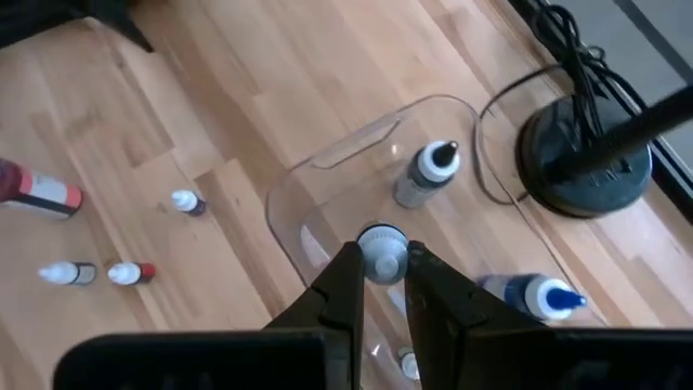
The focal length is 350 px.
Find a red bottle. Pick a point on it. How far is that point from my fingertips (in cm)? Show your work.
Where the fingertips would meet: at (386, 255), depth ~ 10.9 cm
Red bottle: at (33, 191), depth ~ 26.4 cm
Ahead = object depth - fingertip depth = 26.4 - 10.9 = 15.5 cm
Right of the fingertips ~ -25.4 cm
Down from the fingertips ~ -2.2 cm
Straight-line distance = sqrt(ahead**2 + right**2 + down**2) = sqrt(15.5**2 + (-25.4)**2 + (-2.2)**2) = 29.8 cm
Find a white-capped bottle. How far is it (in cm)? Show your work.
Position in the image: (66, 272)
Opposite edges: (38, 273), (95, 273)
Span in pixels = 95 - 38 = 57 px
True span ~ 4.5 cm
Distance from the camera = focal length * true span / span in pixels = 350 * 4.5 / 57 = 27.6 cm
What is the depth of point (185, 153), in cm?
33.8
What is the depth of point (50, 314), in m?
0.296
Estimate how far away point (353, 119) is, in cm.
36.1
